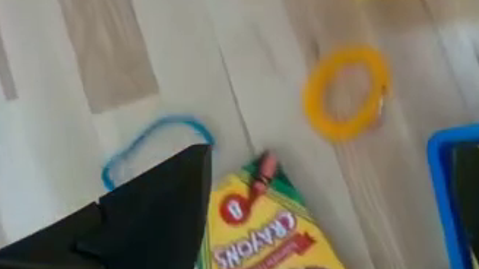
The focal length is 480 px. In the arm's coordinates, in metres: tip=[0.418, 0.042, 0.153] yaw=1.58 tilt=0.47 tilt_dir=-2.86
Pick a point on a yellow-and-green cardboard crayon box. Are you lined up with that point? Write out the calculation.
Yellow-and-green cardboard crayon box: pixel (286, 265)
Where the gripper would land: (343, 139)
Error right in the image ≈ -0.032 m
Error up in the image ≈ -0.069 m
Image right, in the arm's axes = (cos(yaw), sin(yaw)) = (cos(1.58), sin(1.58)) = (-0.009, 1.000)
Image up, in the arm's axes = (-sin(yaw), cos(yaw)) = (-1.000, -0.009)
Move = error right × image right + error up × image up = -0.032 × (-0.009, 1.000) + (-0.069) × (-1.000, -0.009) = (0.069, -0.031) m
New position = tip + move = (0.418, 0.042) + (0.069, -0.031) = (0.487, 0.011) m
Length of the move = √(0.069² + (-0.031)²) = 0.076 m
Lined up (within 0.02 m)? 0.076 ≥ 0.02, so no
